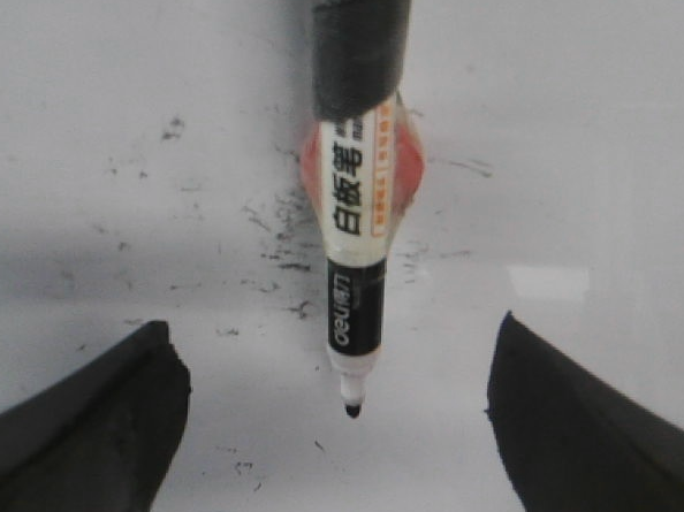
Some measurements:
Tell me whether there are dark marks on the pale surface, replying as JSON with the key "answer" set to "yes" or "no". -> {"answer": "yes"}
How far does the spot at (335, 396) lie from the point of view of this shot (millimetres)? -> 193
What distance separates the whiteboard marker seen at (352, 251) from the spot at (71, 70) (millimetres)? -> 78
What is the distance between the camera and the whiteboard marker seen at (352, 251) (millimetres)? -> 126
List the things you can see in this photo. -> A marker with a dark tip, a red object behind it, dark gripper parts, and a pale surface with dark smudges.
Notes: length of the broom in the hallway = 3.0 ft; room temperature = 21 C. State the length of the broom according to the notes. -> 3.0 ft
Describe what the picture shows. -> A marker with Chinese text on its label points downward over a pale, smudged surface, with dark gripper parts at the edges of the view.
